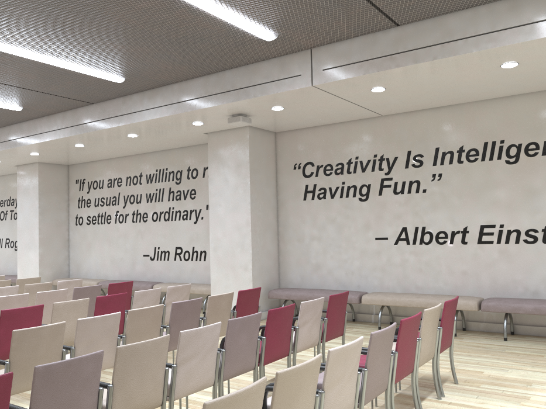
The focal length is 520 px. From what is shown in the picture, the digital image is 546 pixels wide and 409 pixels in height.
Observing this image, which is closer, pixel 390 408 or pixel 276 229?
pixel 390 408

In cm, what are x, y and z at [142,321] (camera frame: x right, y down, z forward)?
(-126, 113, 502)

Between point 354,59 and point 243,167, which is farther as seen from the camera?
point 243,167

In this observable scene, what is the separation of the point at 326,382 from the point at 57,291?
198 inches

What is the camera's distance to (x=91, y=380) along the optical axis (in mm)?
3152

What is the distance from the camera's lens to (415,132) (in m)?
8.49

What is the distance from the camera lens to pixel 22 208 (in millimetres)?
13618

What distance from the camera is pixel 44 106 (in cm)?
963

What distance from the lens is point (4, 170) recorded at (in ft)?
48.4

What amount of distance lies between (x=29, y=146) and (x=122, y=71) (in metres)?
4.44

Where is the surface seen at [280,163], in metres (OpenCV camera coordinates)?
(0.15, -0.80, 10.01)

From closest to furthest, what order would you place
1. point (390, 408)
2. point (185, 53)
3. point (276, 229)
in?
point (390, 408) < point (185, 53) < point (276, 229)

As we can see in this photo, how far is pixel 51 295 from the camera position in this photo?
22.6 feet

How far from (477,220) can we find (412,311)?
5.91ft

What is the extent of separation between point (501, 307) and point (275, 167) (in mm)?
4776

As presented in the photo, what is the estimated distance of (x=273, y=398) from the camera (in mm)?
2591

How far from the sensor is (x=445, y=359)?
616cm

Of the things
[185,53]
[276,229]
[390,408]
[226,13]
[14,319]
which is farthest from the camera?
[276,229]

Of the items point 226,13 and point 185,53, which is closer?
point 226,13

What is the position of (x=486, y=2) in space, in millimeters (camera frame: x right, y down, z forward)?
(2302, -2185, 5565)

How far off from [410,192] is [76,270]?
9.20m

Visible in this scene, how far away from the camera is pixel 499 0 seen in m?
5.53

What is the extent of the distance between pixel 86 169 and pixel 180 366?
10.7 meters
